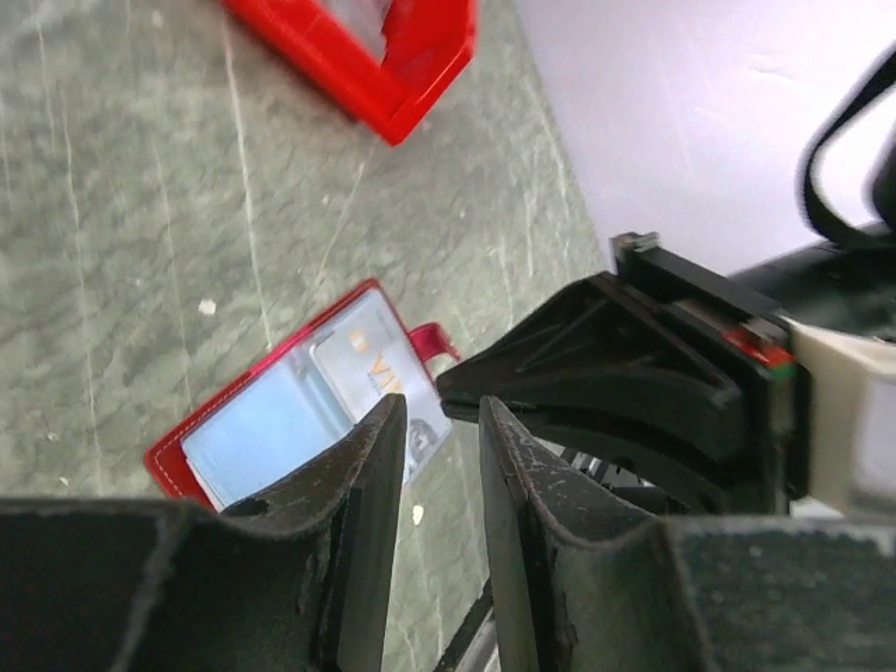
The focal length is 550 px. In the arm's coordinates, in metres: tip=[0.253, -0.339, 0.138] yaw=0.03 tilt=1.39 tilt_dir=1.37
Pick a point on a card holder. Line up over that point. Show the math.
Card holder: pixel (303, 398)
Going straight down, the gripper lands at: (231, 458)
Offset right in the picture ≈ 0.031 m
Offset up in the picture ≈ 0.032 m
Picture right, in the arm's axes = (cos(yaw), sin(yaw)) = (cos(0.03), sin(0.03)) = (1.000, 0.030)
Picture up, in the arm's axes = (-sin(yaw), cos(yaw)) = (-0.030, 1.000)
Move = offset right × picture right + offset up × picture up = 0.031 × (1.000, 0.030) + 0.032 × (-0.030, 1.000) = (0.030, 0.033) m
Goal = tip + move = (0.253, -0.339) + (0.030, 0.033) = (0.283, -0.306) m
Length of the move = √(0.030² + 0.033²) = 0.045 m
Lined up to begin with (within 0.02 m)? 0.045 ≥ 0.02, so no
